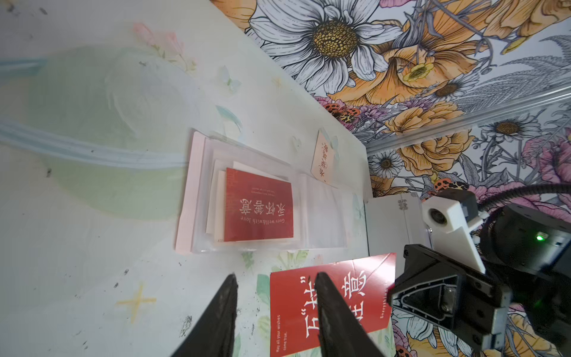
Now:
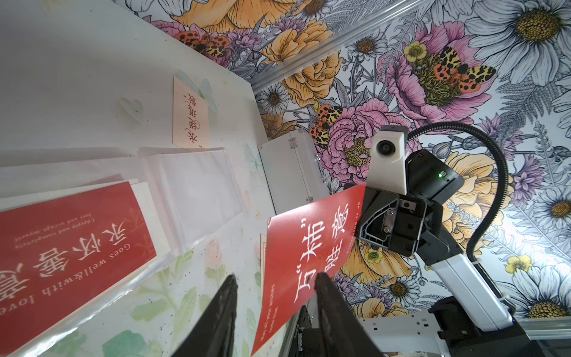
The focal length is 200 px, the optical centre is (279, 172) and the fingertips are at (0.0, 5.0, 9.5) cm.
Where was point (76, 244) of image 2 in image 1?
[267, 204]
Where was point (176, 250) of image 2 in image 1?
[301, 242]
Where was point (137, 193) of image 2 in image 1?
[293, 192]
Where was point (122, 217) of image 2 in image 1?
[285, 202]
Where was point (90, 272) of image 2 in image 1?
[268, 223]
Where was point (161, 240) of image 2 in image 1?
[297, 230]
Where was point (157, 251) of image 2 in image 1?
[294, 234]
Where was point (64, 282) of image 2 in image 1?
[259, 221]
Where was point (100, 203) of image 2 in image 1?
[278, 188]
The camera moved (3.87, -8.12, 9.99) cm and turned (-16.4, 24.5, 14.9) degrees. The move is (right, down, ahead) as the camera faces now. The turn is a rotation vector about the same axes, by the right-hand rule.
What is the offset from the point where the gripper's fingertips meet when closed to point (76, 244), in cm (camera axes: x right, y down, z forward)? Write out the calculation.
Match in image 1: (267, 204)
Lens distortion: small
Corrected for the turn = (267, 204) rotated by (16.4, -24.5, -14.9) degrees = (176, 161)
Shift in x = 176 − 76 = 100 px
Pixels from centre = 176 − 279 = -103 px
Depth = (focal length × move right − pixels from centre × move ahead) ÷ shift = (200 × 3.87 − (-103) × 9.99) ÷ 100 = (774 − (-1028.97)) ÷ 100 = 1802.97 ÷ 100 = 18.0 cm
Right of the camera ≈ -18.3 cm
Down from the camera ≈ 6.0 cm
From the fingertips = (right, down, depth) − fingertips = (-18.3, 6.0, 18.0) − (0.0, 5.0, 9.5) = (-18.3, 1.0, 8.5) cm
If I closed now, would that point be between the fingertips? no
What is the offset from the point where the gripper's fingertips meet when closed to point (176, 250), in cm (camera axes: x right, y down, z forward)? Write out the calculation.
Match in image 1: (301, 242)
Lens distortion: small
Corrected for the turn = (301, 242) rotated by (16.4, -24.5, -14.9) degrees = (225, 187)
Shift in y = 187 − 250 = -63 px
Pixels from centre = 187 − 172 = 15 px
Depth = (focal length × move down − pixels from centre × move ahead) ÷ shift = (200 × (-8.12) − 15 × 9.99) ÷ (-63) = (-1624 − 149.85) ÷ (-63) = -1773.85 ÷ (-63) = 28.2 cm
Right of the camera ≈ -14.5 cm
Down from the camera ≈ 10.3 cm
From the fingertips = (right, down, depth) − fingertips = (-14.5, 10.3, 28.2) − (0.0, 5.0, 9.5) = (-14.5, 5.3, 18.7) cm
If I closed now, would that point be between the fingertips? no
